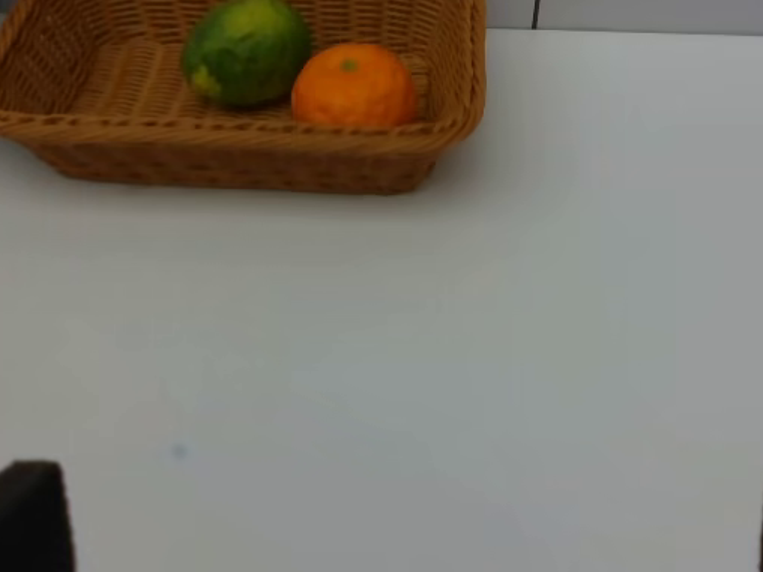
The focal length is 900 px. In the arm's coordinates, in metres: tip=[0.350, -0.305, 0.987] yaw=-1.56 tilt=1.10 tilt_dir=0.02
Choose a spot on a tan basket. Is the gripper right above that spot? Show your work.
Tan basket: pixel (209, 156)
Where the gripper would land: below the image
Gap right in the image ≈ -0.111 m
Gap up in the image ≈ 0.335 m
Image right, in the arm's axes = (cos(yaw), sin(yaw)) = (cos(-1.56), sin(-1.56)) = (0.011, -1.000)
Image up, in the arm's axes = (-sin(yaw), cos(yaw)) = (1.000, 0.011)
Move = gap right · image right + gap up · image up = -0.111 · (0.011, -1.000) + 0.335 · (1.000, 0.011) = (0.334, 0.115) m
Target = tip + move = (0.350, -0.305) + (0.334, 0.115) = (0.684, -0.190) m
Length of the move = √(0.334² + 0.115²) = 0.353 m
Lined up (within 0.02 m)? 0.353 ≥ 0.02, so no
